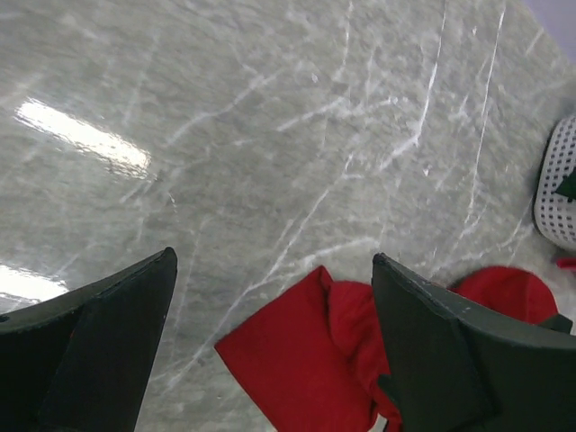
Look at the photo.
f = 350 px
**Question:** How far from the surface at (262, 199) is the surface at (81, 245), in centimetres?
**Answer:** My estimate is 15.1 cm.

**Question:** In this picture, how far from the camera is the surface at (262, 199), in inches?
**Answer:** 12.8 in from the camera.

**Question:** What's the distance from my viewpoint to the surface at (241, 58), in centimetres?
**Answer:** Roughly 30.8 cm.

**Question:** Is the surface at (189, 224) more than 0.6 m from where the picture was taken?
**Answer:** No

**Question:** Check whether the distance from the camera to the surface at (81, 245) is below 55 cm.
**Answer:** Yes

